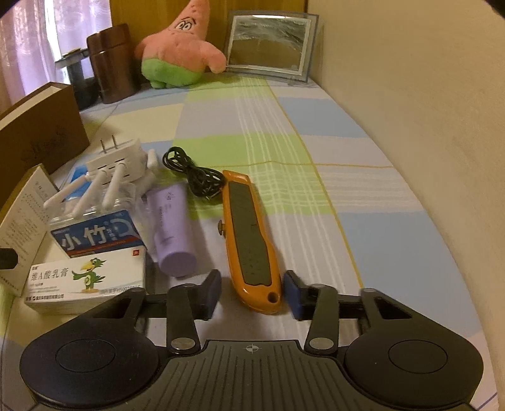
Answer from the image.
- Hit the brown canister sideways toward the nearest side edge of the frame. Which way is that, left or right?
- Left.
- Towing the purple tube and the pink star plush away from the lens together, is the pink star plush the trailing one?
- No.
- If someone denied that the pink star plush is nearer the camera than the purple tube, would they be right or wrong?
- Right.
- Cutting the print down the middle and keeping only the left piece, would you still have most of the brown canister?
- Yes.
